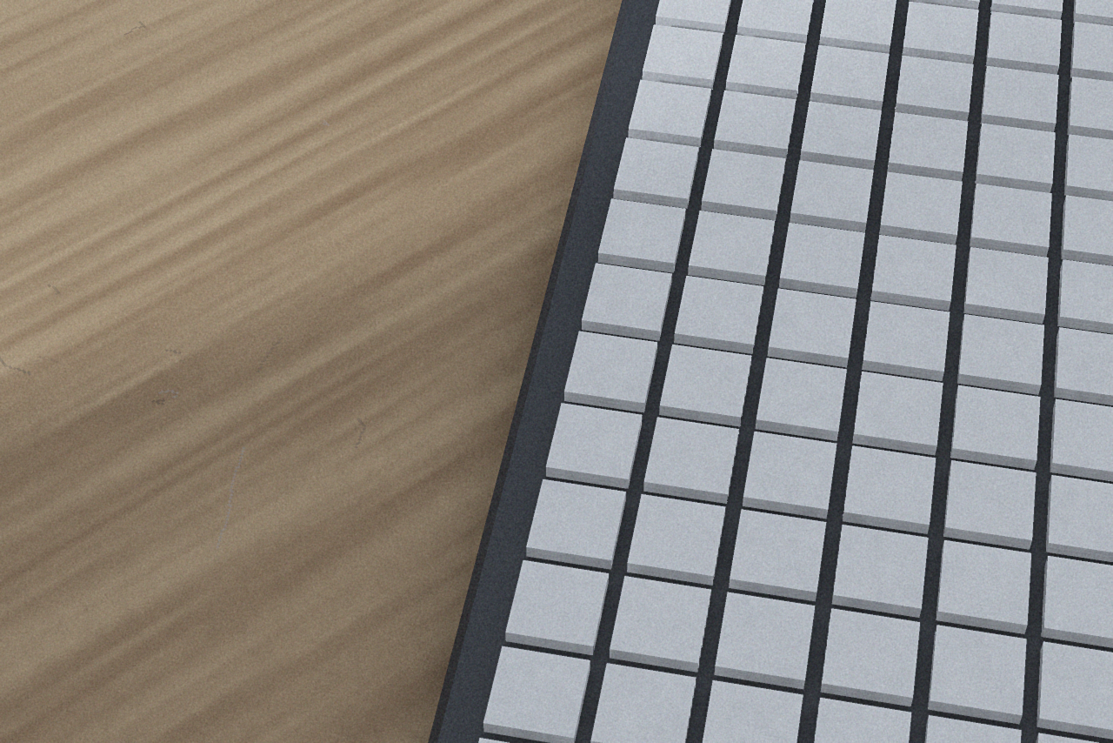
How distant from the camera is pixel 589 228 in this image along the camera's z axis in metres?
0.449

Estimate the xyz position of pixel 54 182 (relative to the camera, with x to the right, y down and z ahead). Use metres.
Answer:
(-0.113, -0.043, 0.478)

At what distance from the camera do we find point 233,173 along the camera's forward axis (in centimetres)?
47.9

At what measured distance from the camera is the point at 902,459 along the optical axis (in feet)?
1.329

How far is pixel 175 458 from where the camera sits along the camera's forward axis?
42.7cm

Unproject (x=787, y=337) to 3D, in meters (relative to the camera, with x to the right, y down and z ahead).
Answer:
(0.046, -0.007, 0.425)

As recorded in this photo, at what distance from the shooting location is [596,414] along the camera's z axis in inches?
16.23

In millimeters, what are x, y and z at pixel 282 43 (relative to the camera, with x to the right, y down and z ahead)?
(-66, -79, 508)

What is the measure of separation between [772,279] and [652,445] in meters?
0.053

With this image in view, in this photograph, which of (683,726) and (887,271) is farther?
(887,271)

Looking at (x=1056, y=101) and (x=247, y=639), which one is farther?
(x=1056, y=101)

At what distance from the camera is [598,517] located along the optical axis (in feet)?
1.300

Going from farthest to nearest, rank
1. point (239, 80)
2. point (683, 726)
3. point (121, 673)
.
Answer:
point (239, 80), point (121, 673), point (683, 726)

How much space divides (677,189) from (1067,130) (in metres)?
0.090

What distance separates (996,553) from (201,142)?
0.207 meters

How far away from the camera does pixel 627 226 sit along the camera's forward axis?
44.5cm

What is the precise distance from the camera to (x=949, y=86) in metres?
0.472

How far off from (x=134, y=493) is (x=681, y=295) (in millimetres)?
118

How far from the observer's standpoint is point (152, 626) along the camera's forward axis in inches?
15.79

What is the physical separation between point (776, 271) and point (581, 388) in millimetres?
53

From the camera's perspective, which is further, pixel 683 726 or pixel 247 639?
pixel 247 639

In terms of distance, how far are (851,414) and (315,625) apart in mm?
112

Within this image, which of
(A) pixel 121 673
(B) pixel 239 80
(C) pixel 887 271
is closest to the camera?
(A) pixel 121 673
